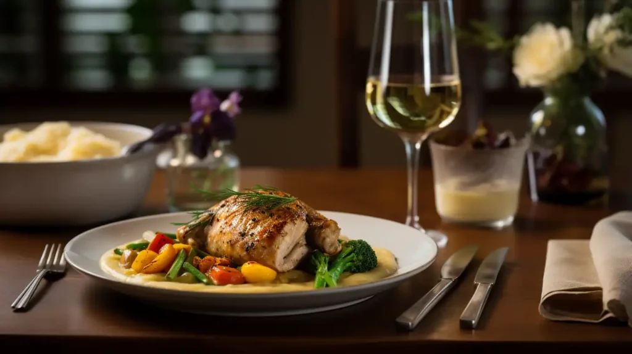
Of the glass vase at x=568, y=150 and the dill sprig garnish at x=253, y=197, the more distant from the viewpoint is the glass vase.
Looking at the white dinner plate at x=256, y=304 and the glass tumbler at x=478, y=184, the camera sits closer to the white dinner plate.
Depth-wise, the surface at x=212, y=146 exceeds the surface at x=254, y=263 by 338 mm.
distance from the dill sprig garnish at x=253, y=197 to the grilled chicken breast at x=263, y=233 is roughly 57 mm
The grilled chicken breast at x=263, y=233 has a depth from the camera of 977 mm.
